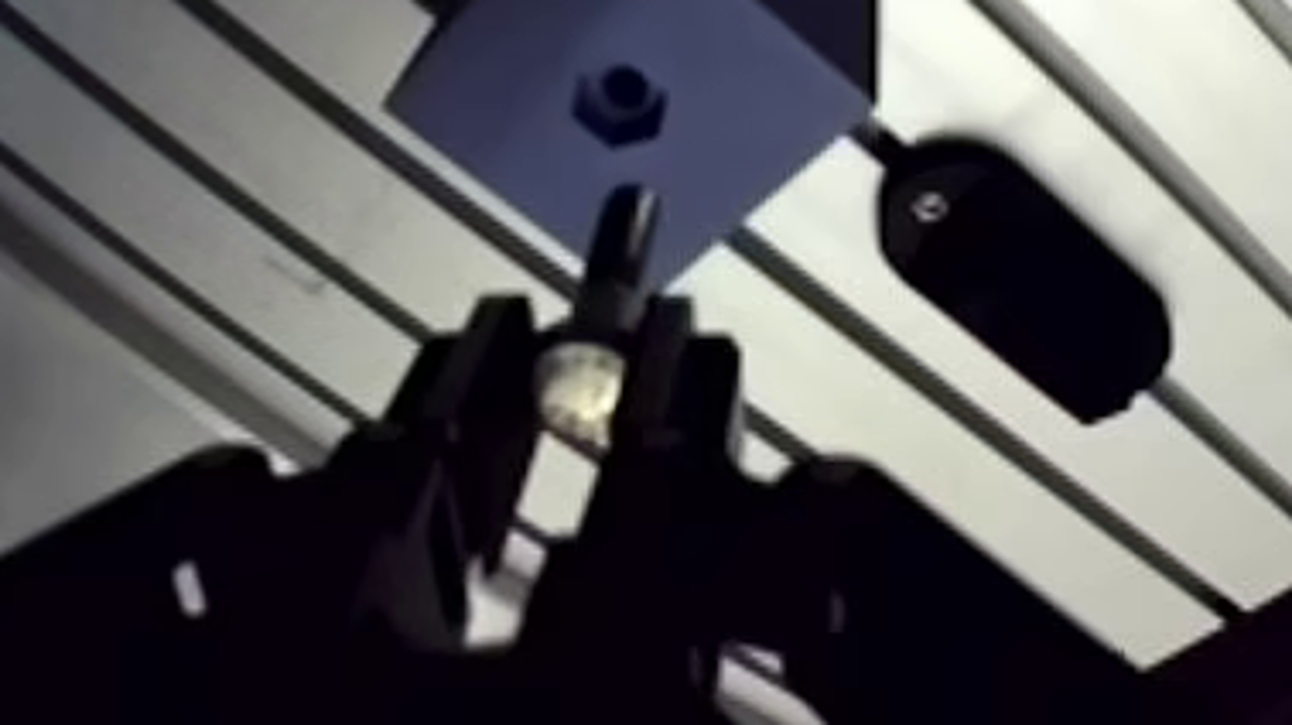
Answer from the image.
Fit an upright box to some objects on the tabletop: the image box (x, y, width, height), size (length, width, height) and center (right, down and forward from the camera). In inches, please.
black oval object: [878, 137, 294, 287]; [3.8, 1.6, 1.2]; [4.1, -0.9, 13.4] in

